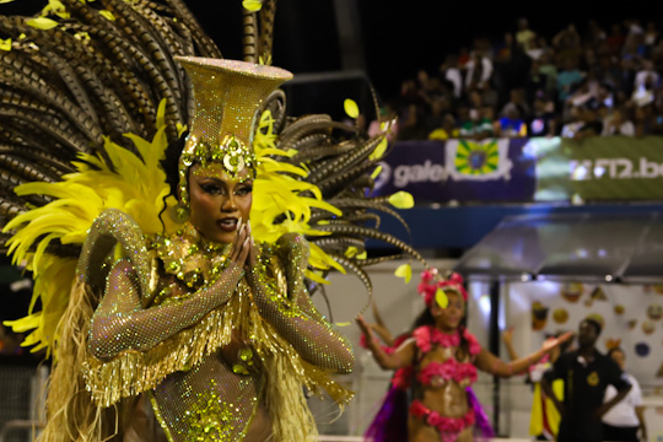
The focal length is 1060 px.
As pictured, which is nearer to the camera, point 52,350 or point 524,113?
point 52,350

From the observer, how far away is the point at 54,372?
119 inches

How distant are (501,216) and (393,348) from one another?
7711 millimetres

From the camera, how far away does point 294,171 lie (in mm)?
3179

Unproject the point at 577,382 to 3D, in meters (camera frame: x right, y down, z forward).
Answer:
(2.07, 1.36, 8.91)

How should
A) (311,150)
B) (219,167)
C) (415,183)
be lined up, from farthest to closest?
(415,183)
(311,150)
(219,167)

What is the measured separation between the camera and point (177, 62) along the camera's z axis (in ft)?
9.88

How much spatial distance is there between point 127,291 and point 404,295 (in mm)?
11019

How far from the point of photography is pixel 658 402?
10204 millimetres

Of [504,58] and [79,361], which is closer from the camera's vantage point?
[79,361]

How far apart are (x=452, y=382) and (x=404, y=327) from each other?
7.66 meters

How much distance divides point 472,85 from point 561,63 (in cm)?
136

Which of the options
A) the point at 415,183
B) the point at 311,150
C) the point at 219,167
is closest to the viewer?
the point at 219,167

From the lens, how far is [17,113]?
3.08 m

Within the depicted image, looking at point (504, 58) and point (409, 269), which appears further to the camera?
point (504, 58)

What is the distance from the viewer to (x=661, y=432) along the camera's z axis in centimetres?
1012

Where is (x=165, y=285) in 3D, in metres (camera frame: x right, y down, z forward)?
(-0.44, 0.17, 2.80)

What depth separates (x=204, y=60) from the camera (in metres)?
2.72

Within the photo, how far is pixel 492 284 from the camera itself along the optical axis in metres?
13.6

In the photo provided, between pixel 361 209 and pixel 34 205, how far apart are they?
3.63ft

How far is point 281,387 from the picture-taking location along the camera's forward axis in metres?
3.04

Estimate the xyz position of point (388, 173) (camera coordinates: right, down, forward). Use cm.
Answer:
(77, -63, 1429)

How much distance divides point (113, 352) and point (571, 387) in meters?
6.96
